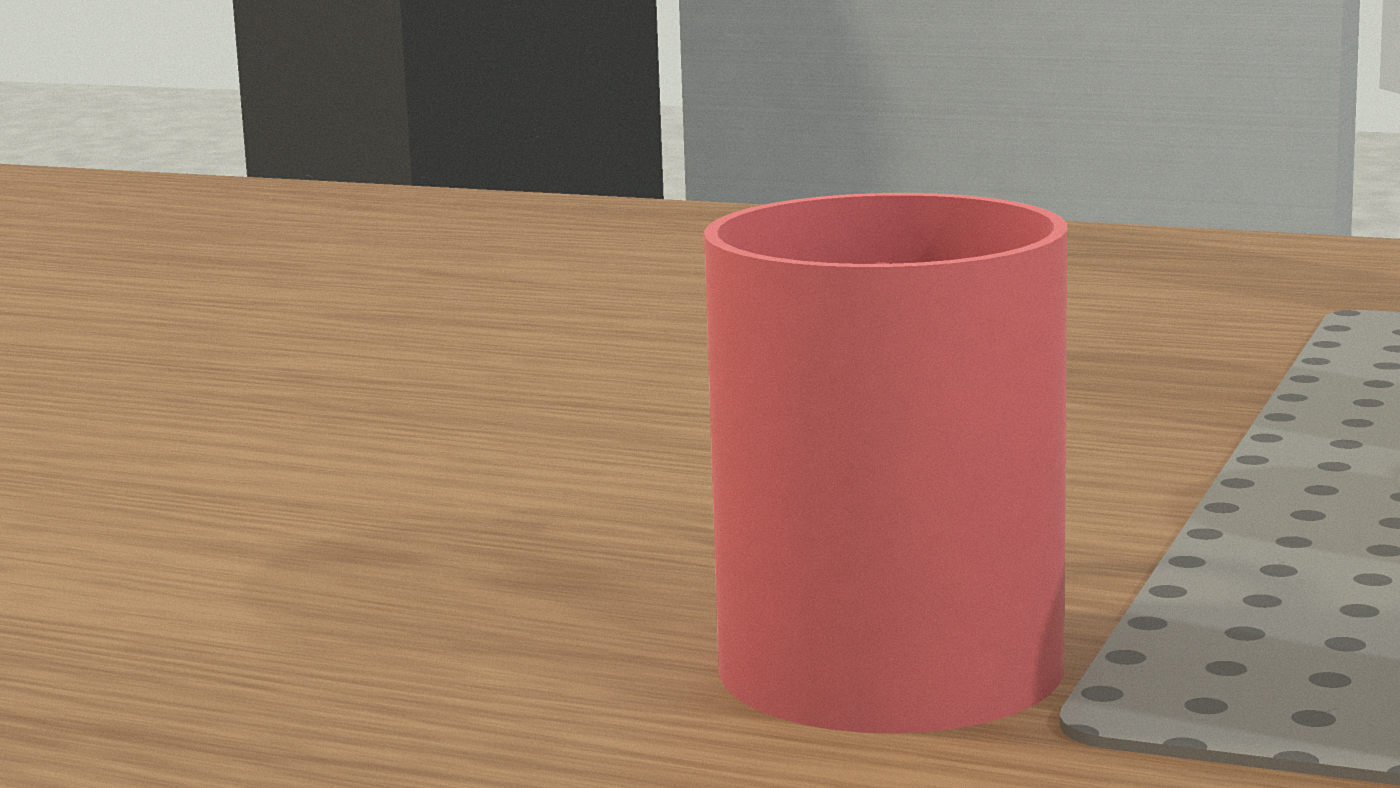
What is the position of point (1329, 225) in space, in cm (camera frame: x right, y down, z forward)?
(56.7, -15.2, 225.7)

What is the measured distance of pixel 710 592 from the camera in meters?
0.659

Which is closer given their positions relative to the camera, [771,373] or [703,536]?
[771,373]

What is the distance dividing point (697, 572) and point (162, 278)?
0.451 m

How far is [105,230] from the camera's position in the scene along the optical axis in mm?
1156

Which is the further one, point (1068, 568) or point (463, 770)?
point (1068, 568)

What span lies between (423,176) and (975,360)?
139.8 cm

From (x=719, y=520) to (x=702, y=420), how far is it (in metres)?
0.234

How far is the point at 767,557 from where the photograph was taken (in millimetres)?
567

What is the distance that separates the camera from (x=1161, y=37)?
2276 mm

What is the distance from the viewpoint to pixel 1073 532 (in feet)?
2.284

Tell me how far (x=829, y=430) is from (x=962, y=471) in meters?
0.031

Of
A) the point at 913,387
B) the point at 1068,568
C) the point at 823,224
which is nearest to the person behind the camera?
the point at 913,387

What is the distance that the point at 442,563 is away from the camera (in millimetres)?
688

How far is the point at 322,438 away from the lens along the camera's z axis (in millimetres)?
811

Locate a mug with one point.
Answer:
(888, 458)

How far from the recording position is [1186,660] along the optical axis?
0.594m

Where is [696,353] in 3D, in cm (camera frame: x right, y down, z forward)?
(-0.1, -1.5, 90.2)
